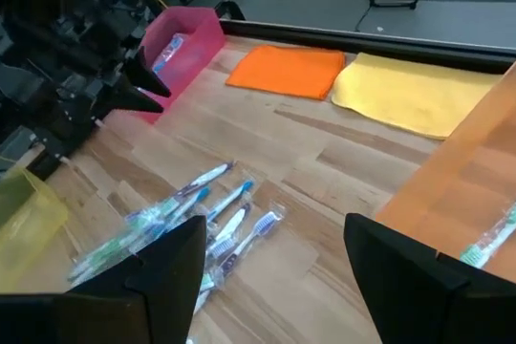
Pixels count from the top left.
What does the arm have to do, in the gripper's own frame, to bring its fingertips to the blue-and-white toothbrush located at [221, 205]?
Left: 5.1 cm, down: 13.1 cm, forward: 27.4 cm.
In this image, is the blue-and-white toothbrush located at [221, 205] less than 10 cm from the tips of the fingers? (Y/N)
N.
